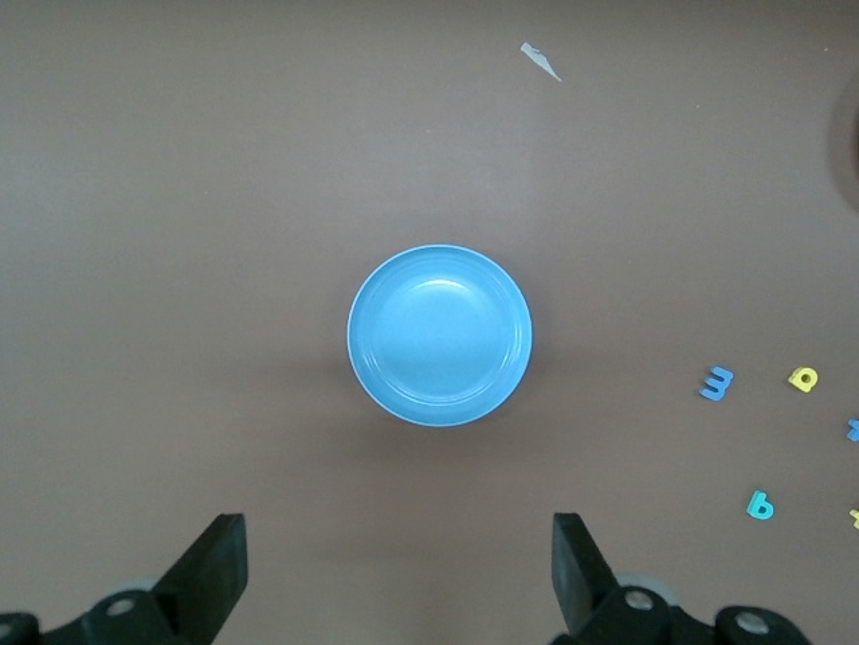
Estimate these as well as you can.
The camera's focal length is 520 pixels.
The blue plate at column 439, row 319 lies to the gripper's right.
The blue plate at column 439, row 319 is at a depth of 57 cm.
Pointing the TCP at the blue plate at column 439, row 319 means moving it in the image up.
